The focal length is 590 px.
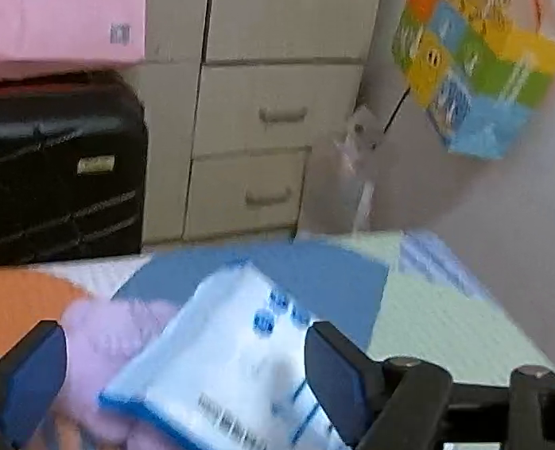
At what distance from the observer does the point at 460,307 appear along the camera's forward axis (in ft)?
1.062

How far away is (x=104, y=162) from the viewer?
0.733m

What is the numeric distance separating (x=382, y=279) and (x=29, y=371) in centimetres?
24.5

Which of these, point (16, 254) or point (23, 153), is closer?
point (23, 153)

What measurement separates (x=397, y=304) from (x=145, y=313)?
0.150 m

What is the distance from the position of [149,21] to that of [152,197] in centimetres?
34.6

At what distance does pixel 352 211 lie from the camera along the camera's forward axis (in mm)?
1125

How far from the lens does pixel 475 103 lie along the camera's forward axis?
28.60 inches

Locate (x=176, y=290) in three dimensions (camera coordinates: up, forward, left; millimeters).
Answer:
(-33, 288, 49)

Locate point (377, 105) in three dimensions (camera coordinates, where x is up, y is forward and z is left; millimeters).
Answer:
(232, 1148, -201)

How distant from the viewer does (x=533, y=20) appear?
663 millimetres

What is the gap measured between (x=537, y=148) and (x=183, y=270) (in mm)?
638

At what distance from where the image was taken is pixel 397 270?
13.47 inches

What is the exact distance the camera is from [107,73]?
812 mm

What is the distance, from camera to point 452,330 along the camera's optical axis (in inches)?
12.02

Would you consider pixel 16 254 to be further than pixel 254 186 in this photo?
No

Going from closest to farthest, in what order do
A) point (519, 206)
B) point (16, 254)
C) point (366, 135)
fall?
point (16, 254) → point (519, 206) → point (366, 135)

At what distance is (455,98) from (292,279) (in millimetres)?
541

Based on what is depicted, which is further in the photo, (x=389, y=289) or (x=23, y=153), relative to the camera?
(x=23, y=153)

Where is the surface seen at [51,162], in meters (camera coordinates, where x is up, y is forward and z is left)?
(0.078, 0.699, 0.281)

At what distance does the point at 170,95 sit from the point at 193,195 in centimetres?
22.5

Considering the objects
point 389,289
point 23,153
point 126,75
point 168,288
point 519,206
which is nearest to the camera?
point 168,288

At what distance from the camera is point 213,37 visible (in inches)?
37.82
